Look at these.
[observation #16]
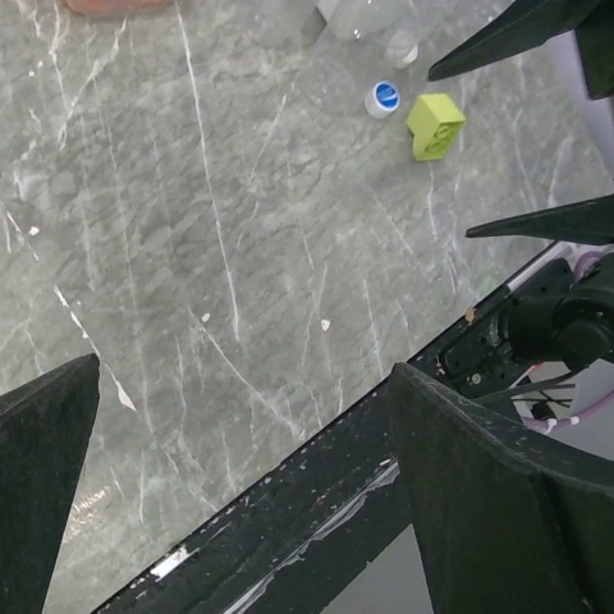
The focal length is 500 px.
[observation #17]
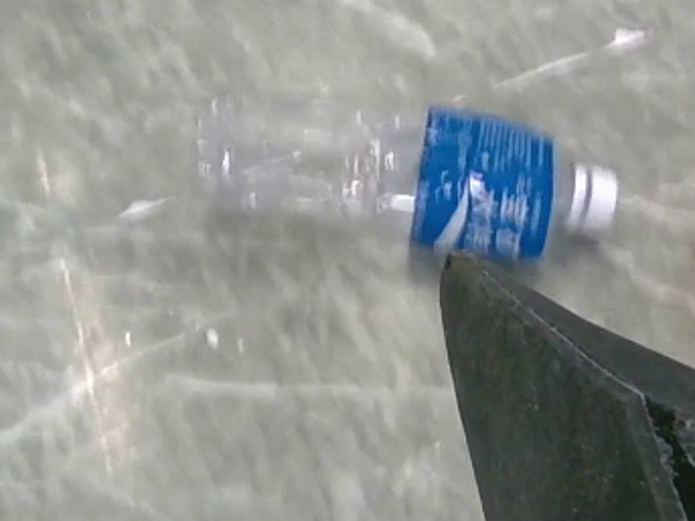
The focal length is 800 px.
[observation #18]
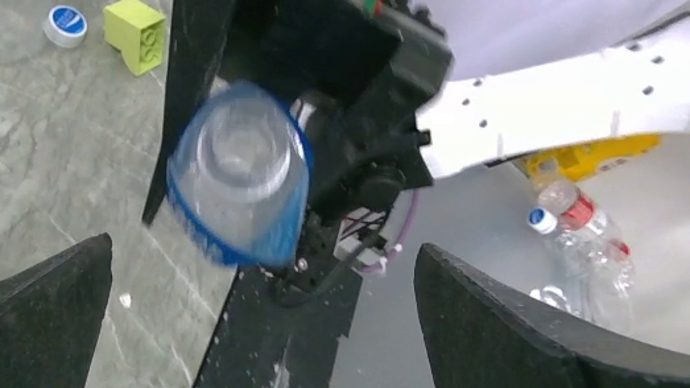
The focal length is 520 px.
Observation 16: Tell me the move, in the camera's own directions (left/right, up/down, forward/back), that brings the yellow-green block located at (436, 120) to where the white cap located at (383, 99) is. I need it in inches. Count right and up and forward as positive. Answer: -1.8, 1.0, 0.5
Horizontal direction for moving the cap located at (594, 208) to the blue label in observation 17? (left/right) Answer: left
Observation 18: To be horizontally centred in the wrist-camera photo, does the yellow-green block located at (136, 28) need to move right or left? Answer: right
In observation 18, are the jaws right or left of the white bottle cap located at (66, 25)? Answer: right
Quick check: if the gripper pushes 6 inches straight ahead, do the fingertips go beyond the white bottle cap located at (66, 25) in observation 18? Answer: no
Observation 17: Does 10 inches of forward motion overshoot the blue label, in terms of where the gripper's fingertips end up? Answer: yes
